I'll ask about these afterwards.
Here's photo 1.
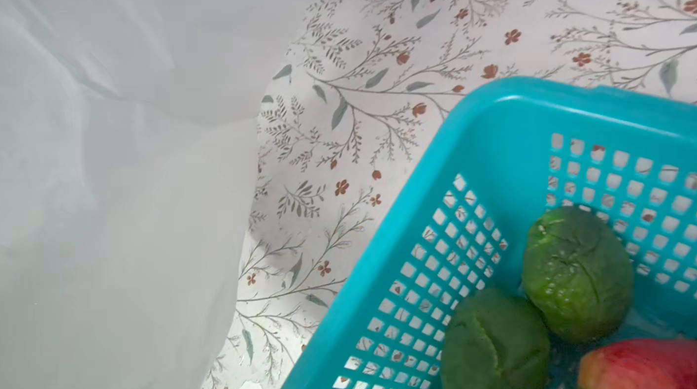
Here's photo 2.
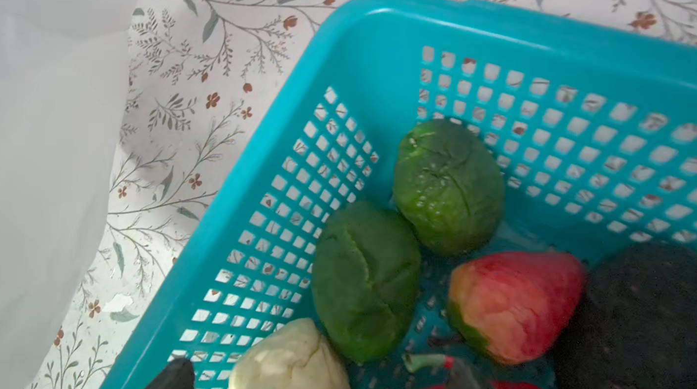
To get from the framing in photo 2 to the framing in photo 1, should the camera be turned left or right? Left.
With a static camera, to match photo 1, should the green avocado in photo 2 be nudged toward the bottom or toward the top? Toward the bottom.
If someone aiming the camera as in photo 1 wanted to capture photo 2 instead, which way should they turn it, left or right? Right.
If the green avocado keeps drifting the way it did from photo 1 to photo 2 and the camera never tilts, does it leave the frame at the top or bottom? Top.
